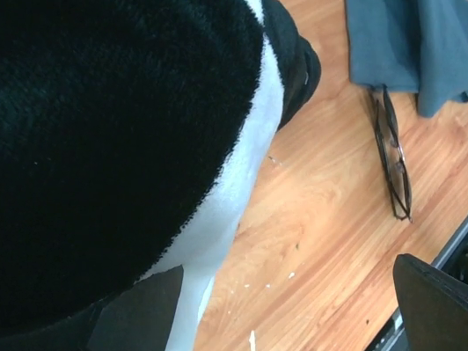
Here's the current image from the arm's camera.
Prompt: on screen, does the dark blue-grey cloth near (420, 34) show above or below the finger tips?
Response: Above.

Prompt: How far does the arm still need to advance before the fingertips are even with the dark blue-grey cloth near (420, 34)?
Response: ~31.2 cm.

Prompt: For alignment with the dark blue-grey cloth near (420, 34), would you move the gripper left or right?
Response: Right.

